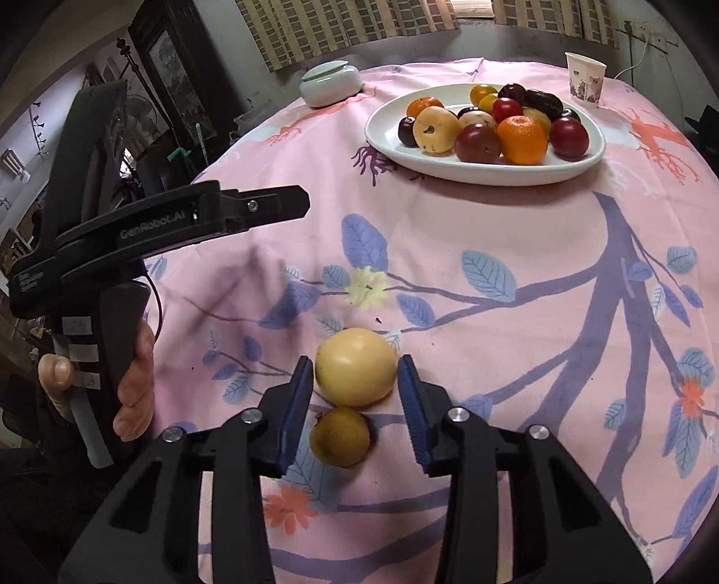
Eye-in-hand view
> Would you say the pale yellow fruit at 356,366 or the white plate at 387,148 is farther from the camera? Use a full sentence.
Ranking the pale yellow fruit at 356,366 and the white plate at 387,148 by depth, the farther comes out as the white plate.
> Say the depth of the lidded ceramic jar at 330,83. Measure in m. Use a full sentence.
The camera is separated from the lidded ceramic jar at 330,83 by 0.443 m.
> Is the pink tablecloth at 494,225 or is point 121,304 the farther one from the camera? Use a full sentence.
Depth comparison of the pink tablecloth at 494,225 and point 121,304: the farther is the pink tablecloth at 494,225.
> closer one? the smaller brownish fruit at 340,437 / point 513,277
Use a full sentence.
In this photo, of the smaller brownish fruit at 340,437 and point 513,277, the one closer to the camera is the smaller brownish fruit at 340,437.
